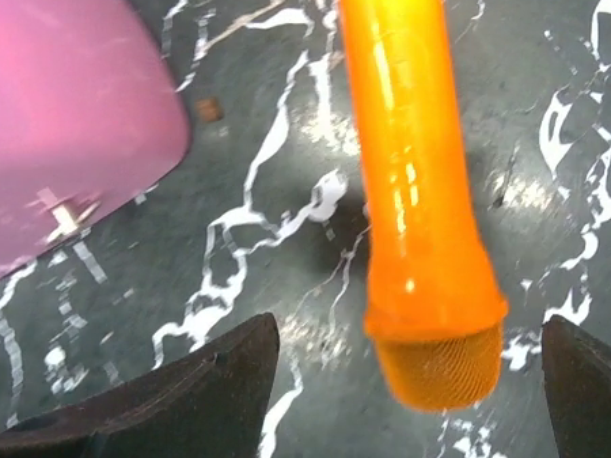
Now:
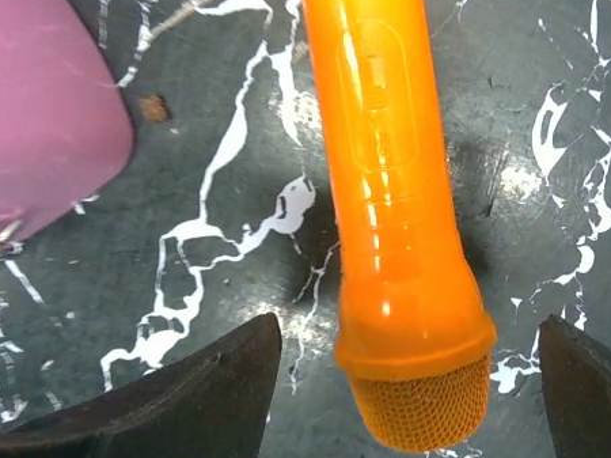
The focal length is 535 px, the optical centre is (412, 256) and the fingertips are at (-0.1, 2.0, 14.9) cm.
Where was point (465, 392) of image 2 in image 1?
[479, 356]
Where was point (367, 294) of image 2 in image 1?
[393, 267]
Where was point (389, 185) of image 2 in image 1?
[412, 172]
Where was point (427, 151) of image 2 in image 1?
[446, 144]
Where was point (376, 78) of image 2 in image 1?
[403, 79]
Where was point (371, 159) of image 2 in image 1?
[397, 150]
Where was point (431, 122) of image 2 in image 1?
[450, 119]
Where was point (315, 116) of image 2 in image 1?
[348, 115]
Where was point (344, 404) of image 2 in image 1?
[368, 378]
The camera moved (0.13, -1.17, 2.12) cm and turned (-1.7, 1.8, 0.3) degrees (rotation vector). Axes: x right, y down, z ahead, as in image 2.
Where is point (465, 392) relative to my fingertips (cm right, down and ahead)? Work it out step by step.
Match in image 1: (479, 356)
Lens distortion: small
With the camera's turn undone = (479, 356) rotated by (1.7, -1.8, -0.3) degrees = (462, 339)
Parallax in y = 339 - 392 = -53 px
Pixels from centre = 339 - 256 = 83 px
Depth = (focal length · move down - pixels from centre · move ahead) / parallax = (535 · (-1.17) - 83 · 2.12) / (-53) = (-625.95 - 175.96) / (-53) = -801.91 / (-53) = 15.1 cm
Right of the camera = (x - centre x) · depth / focal length = (465 - 412) · 15.1 / 535 = 1.5 cm
Down from the camera = (y - centre y) · depth / focal length = (392 - 256) · 15.1 / 535 = 3.8 cm
From the fingertips = (right, down, depth) - fingertips = (1.5, 3.8, 15.1) - (-0.1, 2.0, 14.9) = (1.6, 1.8, 0.2) cm
Between the fingers? maybe
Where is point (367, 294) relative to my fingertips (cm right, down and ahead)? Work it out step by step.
Match in image 1: (393, 267)
Lens distortion: small
With the camera's turn undone = (393, 267) rotated by (1.7, -1.8, -0.3) degrees = (376, 251)
Parallax in y = 251 - 294 = -43 px
Pixels from centre = 251 - 256 = -5 px
Depth = (focal length · move down - pixels from centre · move ahead) / parallax = (535 · (-1.17) - (-5) · 2.12) / (-43) = (-625.95 - (-10.6)) / (-43) = -615.35 / (-43) = 14.3 cm
Right of the camera = (x - centre x) · depth / focal length = (367 - 412) · 14.3 / 535 = -1.2 cm
Down from the camera = (y - centre y) · depth / focal length = (294 - 256) · 14.3 / 535 = 1.0 cm
From the fingertips = (right, down, depth) - fingertips = (-1.2, 1.0, 14.3) - (-0.1, 2.0, 14.9) = (-1.1, -1.0, -0.6) cm
Between the fingers? maybe
